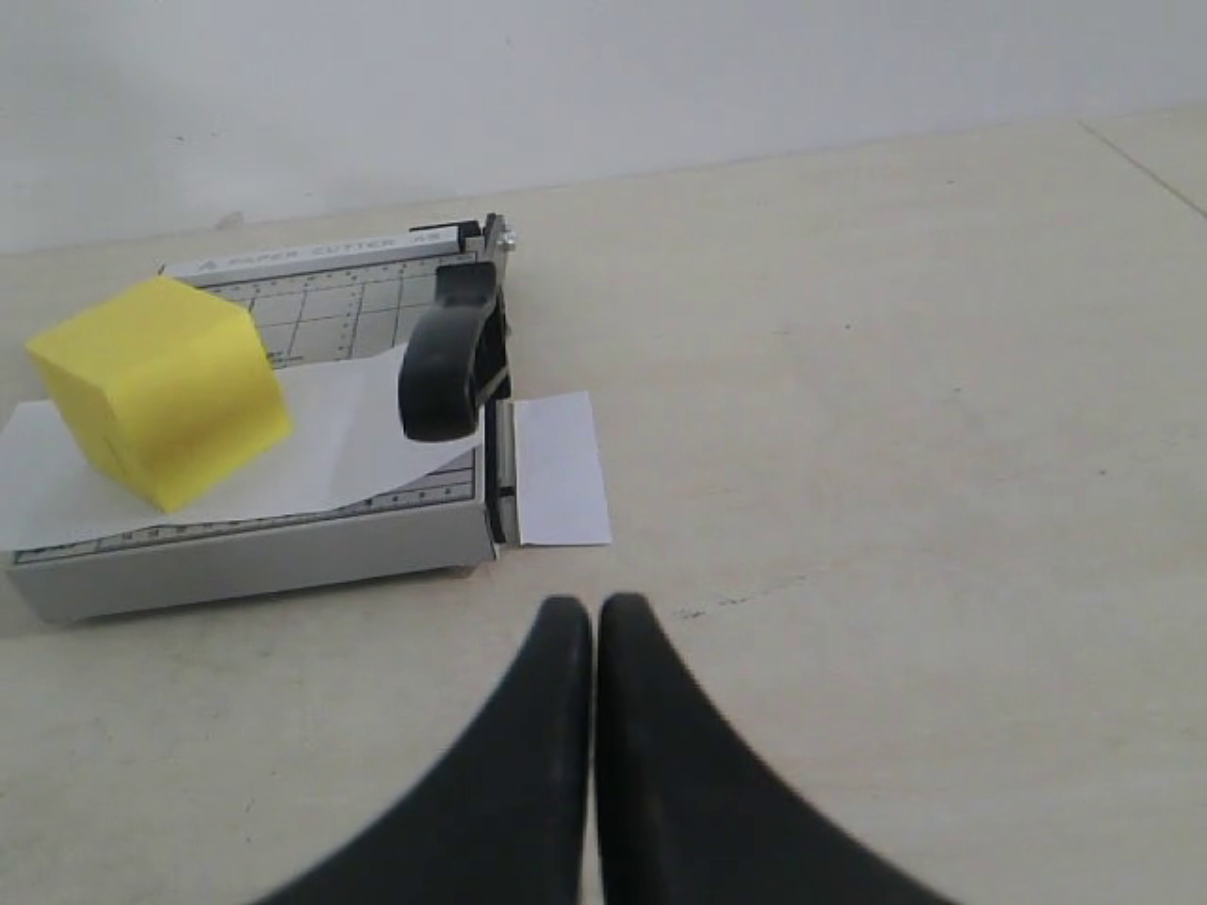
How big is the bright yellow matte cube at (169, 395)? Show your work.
Real size ≈ 8.5 cm
Endpoints: (118, 294), (215, 484)
Apparent size = √((215 - 118)² + (484 - 294)²) = 213 px
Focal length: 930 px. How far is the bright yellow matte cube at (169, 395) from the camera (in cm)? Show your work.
Distance from the camera = focal length × real size / apparent size = 930 × 8.5 / 213 = 37.1 cm
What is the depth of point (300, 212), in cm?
65.7
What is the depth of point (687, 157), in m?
0.65
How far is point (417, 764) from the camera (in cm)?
30.4
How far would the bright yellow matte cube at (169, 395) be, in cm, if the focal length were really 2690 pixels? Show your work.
Distance from the camera = focal length × real size / apparent size = 2690 × 8.5 / 213 = 107.3 cm
